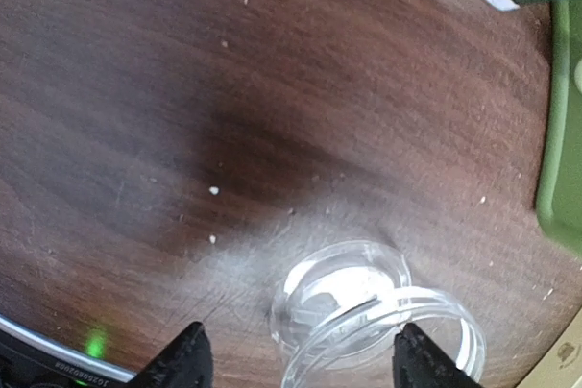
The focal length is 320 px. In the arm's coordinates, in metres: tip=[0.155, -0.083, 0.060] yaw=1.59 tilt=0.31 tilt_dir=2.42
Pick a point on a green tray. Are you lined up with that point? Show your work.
Green tray: at (567, 197)
Where the gripper would land: (278, 265)
Error right in the picture ≈ 0.165 m
Error up in the picture ≈ 0.029 m
Picture right, in the arm's axes = (cos(yaw), sin(yaw)) = (cos(1.59), sin(1.59)) = (-0.019, 1.000)
Picture up, in the arm's axes = (-sin(yaw), cos(yaw)) = (-1.000, -0.019)
Move = error right · picture right + error up · picture up = 0.165 · (-0.019, 1.000) + 0.029 · (-1.000, -0.019) = (-0.032, 0.164) m
Goal = tip + move = (0.155, -0.083) + (-0.032, 0.164) = (0.123, 0.081) m
Distance to move = √((-0.032)² + 0.164²) = 0.167 m
Lined up (within 0.02 m)? 0.167 ≥ 0.02, so no
